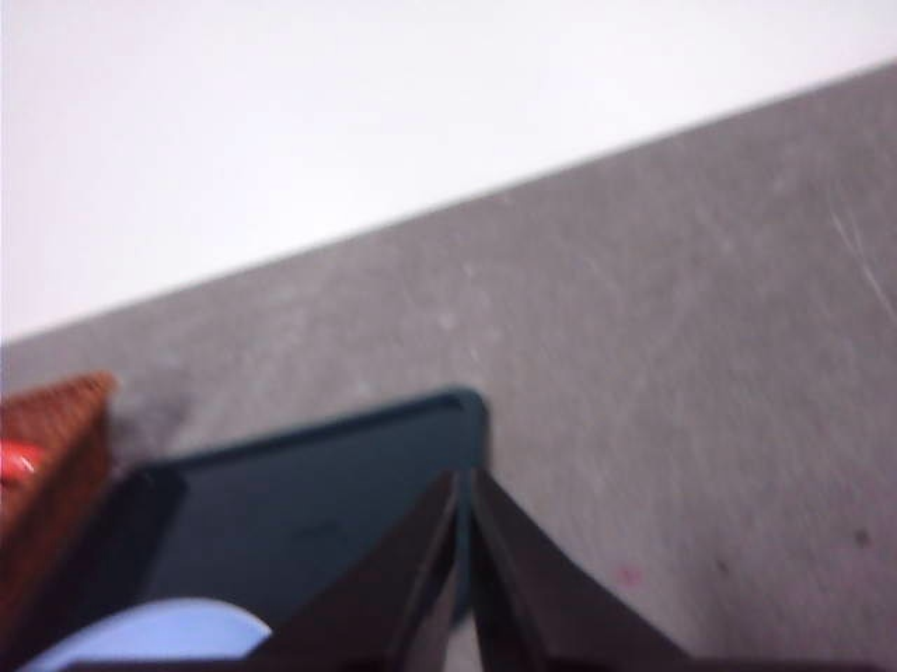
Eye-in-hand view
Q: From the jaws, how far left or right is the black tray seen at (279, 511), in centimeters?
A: Left 10.3 centimeters
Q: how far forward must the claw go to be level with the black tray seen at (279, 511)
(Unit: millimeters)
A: 196 millimeters
